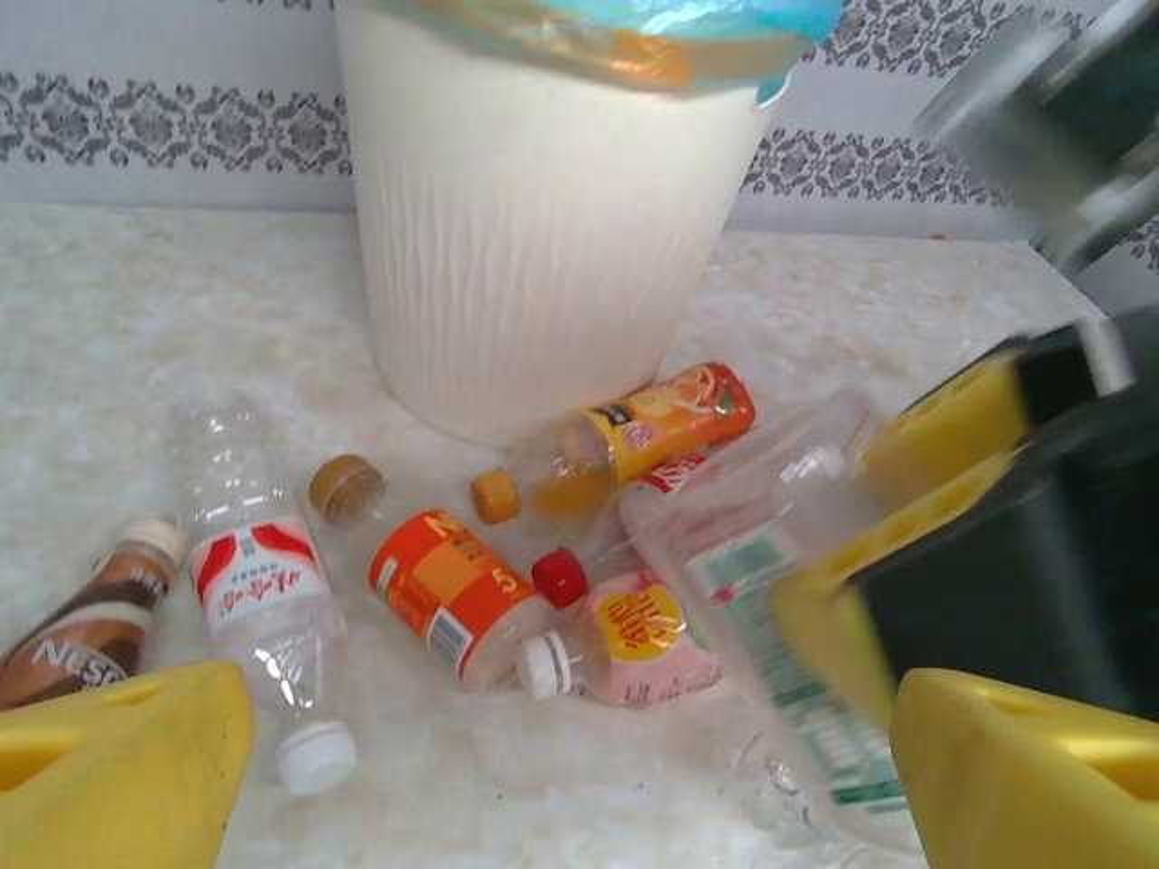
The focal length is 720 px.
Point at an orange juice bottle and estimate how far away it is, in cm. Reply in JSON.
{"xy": [634, 428], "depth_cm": 44.6}
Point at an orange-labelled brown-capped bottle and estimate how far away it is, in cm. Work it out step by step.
Location: (442, 589)
Edges: (386, 603), (464, 525)
Apparent span = sqrt((464 - 386)**2 + (603 - 525)**2) = 110 px
True span ~ 5.6 cm
Depth = focal length * true span / apparent span = 720 * 5.6 / 110 = 36.7 cm
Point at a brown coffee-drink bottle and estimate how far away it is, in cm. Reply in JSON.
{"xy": [84, 625], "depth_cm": 31.3}
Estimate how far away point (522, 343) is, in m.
0.412
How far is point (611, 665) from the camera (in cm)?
34.4
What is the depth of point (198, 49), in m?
0.538
